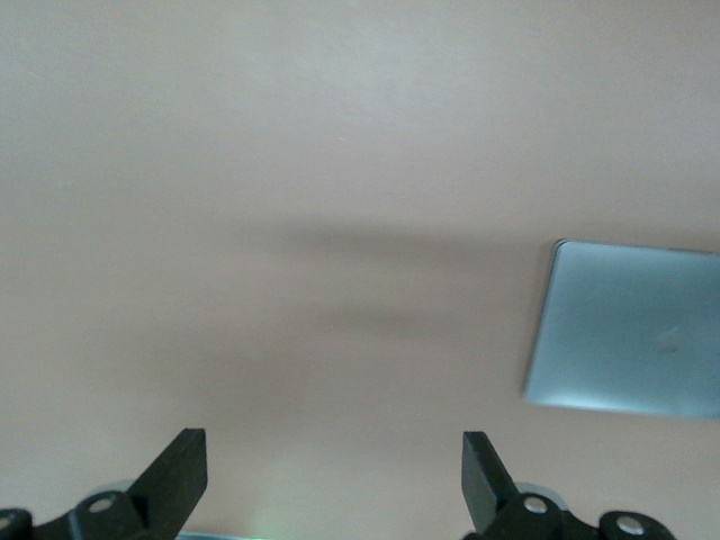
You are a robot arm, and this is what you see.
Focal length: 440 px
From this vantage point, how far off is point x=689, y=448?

About 56.7 centimetres.

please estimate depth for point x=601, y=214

About 48.2 centimetres.

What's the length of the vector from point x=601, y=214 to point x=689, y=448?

About 34.7 centimetres.

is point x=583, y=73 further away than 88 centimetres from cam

No.

